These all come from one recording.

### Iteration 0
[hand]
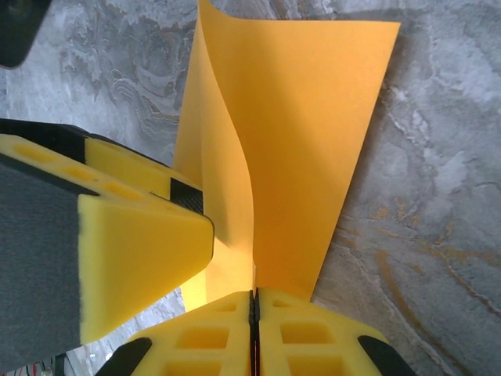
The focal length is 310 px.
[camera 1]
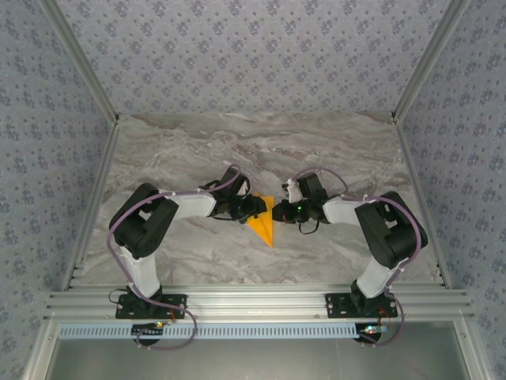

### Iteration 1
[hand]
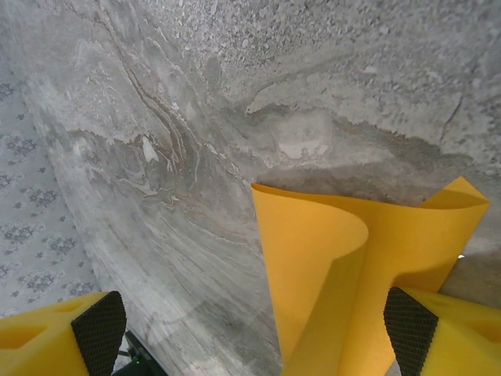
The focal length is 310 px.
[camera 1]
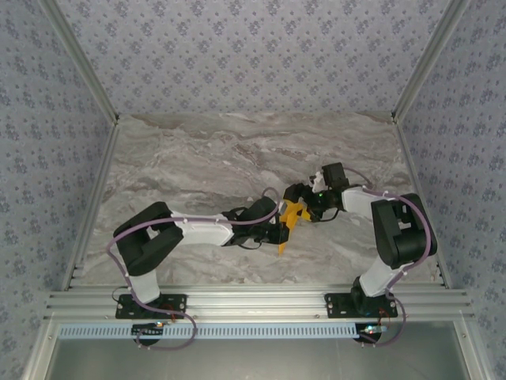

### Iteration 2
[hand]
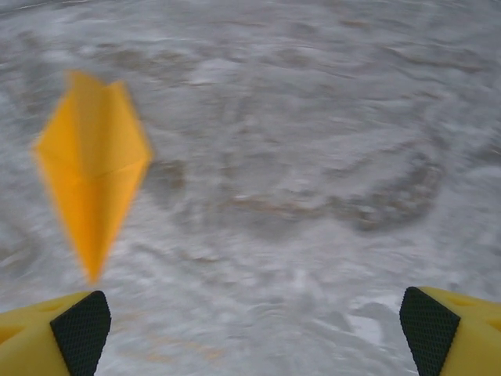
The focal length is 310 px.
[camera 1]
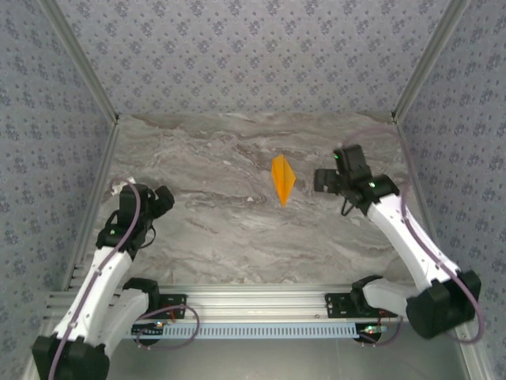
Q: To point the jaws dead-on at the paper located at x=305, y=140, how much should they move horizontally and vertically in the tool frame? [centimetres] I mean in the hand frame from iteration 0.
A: Right 1.6 centimeters and up 4.5 centimeters.
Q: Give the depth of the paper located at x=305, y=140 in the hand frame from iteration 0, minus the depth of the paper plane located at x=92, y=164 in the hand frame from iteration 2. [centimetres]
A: -20.3 centimeters.
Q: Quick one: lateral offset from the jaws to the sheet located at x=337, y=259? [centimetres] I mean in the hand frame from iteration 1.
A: Right 2.8 centimeters.
